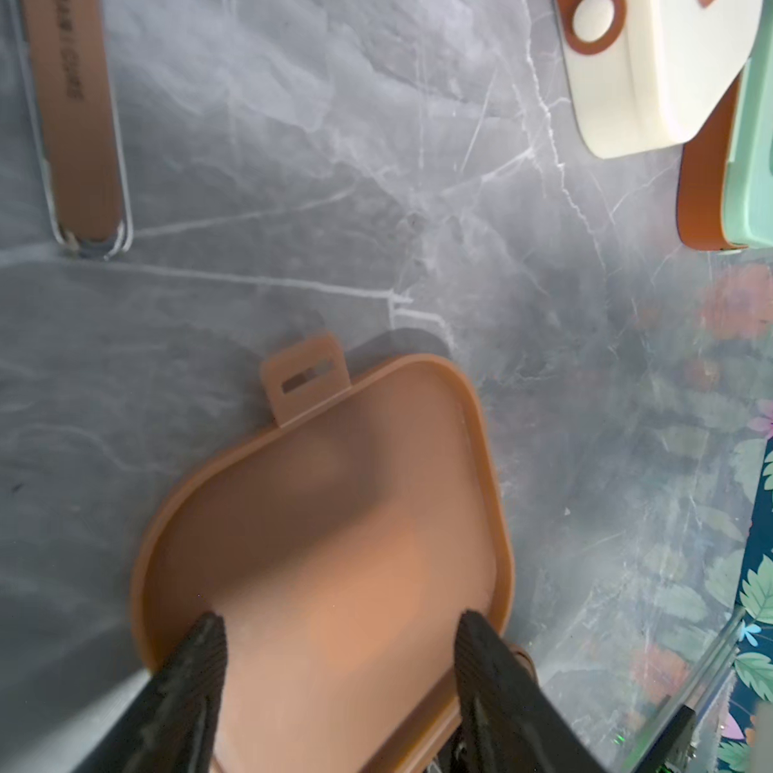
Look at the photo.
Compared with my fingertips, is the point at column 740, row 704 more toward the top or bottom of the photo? The point at column 740, row 704 is closer to the bottom edge than the fingertips.
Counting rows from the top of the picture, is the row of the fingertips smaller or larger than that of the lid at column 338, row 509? The row number is larger for the fingertips.
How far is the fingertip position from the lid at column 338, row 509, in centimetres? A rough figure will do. My estimate: 3 centimetres.
